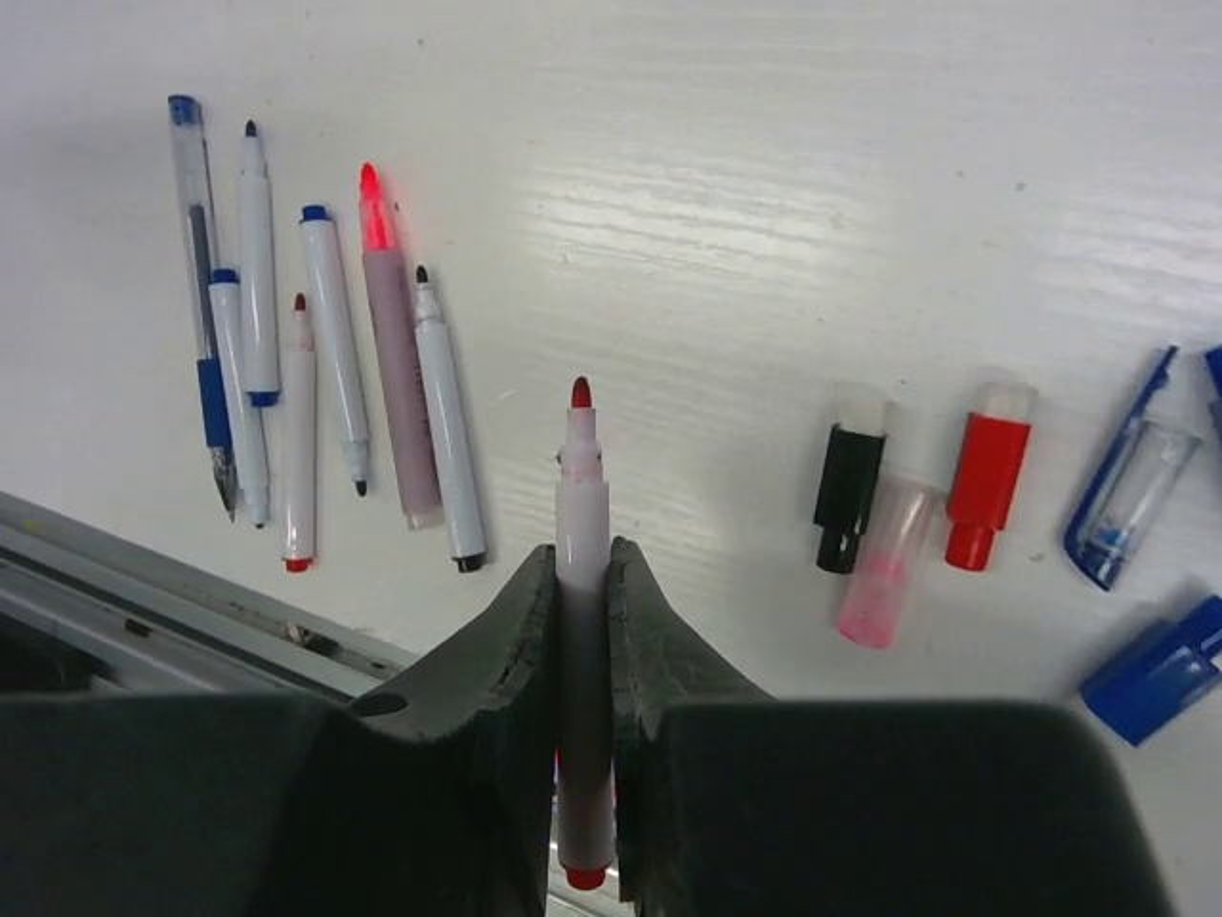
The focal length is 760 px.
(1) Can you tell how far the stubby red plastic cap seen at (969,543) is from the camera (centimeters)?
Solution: 16.2 cm.
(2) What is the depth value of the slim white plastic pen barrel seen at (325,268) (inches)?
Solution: 8.8 in.
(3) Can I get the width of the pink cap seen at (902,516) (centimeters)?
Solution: 1.3 cm.
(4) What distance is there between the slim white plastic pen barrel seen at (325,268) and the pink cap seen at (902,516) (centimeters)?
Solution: 17.5 cm.
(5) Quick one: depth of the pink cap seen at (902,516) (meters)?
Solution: 0.173 m.
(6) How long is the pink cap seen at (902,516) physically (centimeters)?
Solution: 4.0 cm.
